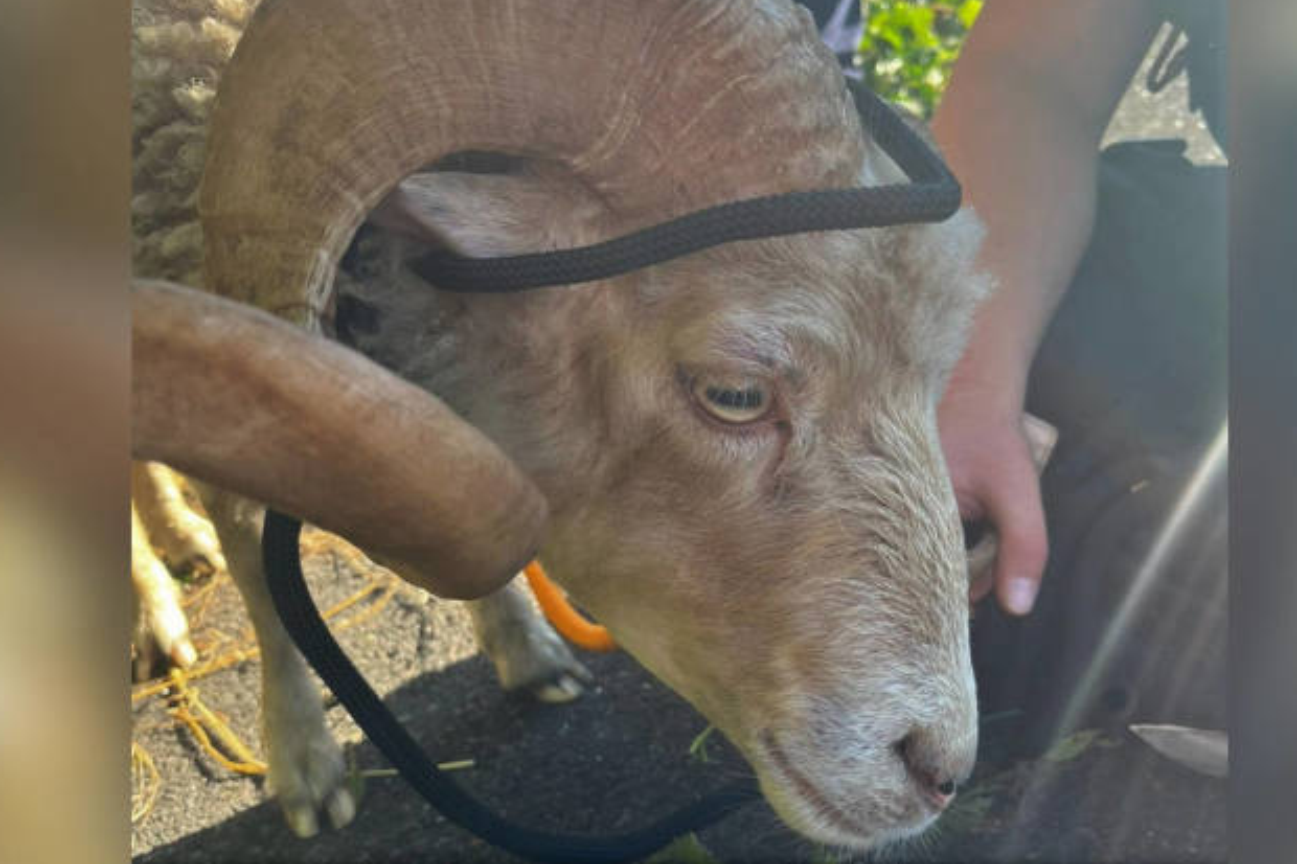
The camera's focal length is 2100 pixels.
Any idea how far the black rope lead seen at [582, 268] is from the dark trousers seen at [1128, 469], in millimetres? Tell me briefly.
387 millimeters or so.
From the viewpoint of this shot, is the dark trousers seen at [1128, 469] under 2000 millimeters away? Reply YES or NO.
YES
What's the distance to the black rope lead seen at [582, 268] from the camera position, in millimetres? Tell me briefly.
Estimated at 754 millimeters.
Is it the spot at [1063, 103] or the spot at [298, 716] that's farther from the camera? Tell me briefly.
The spot at [298, 716] is the farther one.
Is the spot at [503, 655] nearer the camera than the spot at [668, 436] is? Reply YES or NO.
NO
